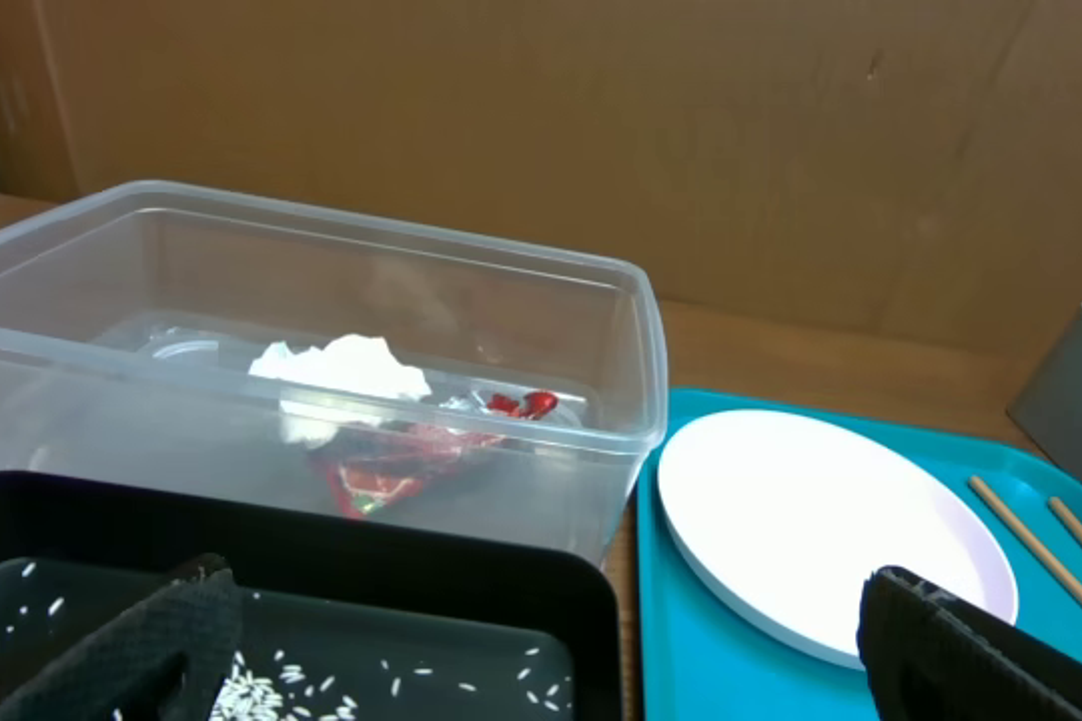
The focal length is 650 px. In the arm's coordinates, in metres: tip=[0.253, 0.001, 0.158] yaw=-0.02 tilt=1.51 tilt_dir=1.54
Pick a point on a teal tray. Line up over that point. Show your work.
Teal tray: pixel (726, 673)
Spot straight below the gripper: below the image
Gap right in the image ≈ 0.105 m
Gap up in the image ≈ 0.111 m
Image right, in the arm's axes = (cos(yaw), sin(yaw)) = (cos(-0.02), sin(-0.02)) = (1.000, -0.020)
Image up, in the arm's axes = (-sin(yaw), cos(yaw)) = (0.020, 1.000)
Move = gap right × image right + gap up × image up = 0.105 × (1.000, -0.020) + 0.111 × (0.020, 1.000) = (0.107, 0.109) m
Goal = tip + move = (0.253, 0.001) + (0.107, 0.109) = (0.360, 0.110) m
Length of the move = √(0.107² + 0.109²) = 0.153 m
Lined up already (within 0.02 m)? 0.153 ≥ 0.02, so no
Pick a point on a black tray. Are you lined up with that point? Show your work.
Black tray: pixel (379, 601)
Spot straight below the gripper: below the image
Gap right in the image ≈ -0.047 m
Gap up in the image ≈ 0.124 m
Image right, in the arm's axes = (cos(yaw), sin(yaw)) = (cos(-0.02), sin(-0.02)) = (1.000, -0.020)
Image up, in the arm's axes = (-sin(yaw), cos(yaw)) = (0.020, 1.000)
Move = gap right × image right + gap up × image up = -0.047 × (1.000, -0.020) + 0.124 × (0.020, 1.000) = (-0.045, 0.125) m
Goal = tip + move = (0.253, 0.001) + (-0.045, 0.125) = (0.208, 0.126) m
Length of the move = √((-0.045)² + 0.125²) = 0.133 m
Lined up (within 0.02 m)? 0.133 ≥ 0.02, so no
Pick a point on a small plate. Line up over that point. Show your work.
Small plate: pixel (802, 507)
Spot straight below the gripper: below the image
Gap right in the image ≈ 0.173 m
Gap up in the image ≈ 0.219 m
Image right, in the arm's axes = (cos(yaw), sin(yaw)) = (cos(-0.02), sin(-0.02)) = (1.000, -0.020)
Image up, in the arm's axes = (-sin(yaw), cos(yaw)) = (0.020, 1.000)
Move = gap right × image right + gap up × image up = 0.173 × (1.000, -0.020) + 0.219 × (0.020, 1.000) = (0.177, 0.216) m
Goal = tip + move = (0.253, 0.001) + (0.177, 0.216) = (0.430, 0.217) m
Length of the move = √(0.177² + 0.216²) = 0.279 m
Lined up already (within 0.02 m)? 0.279 ≥ 0.02, so no
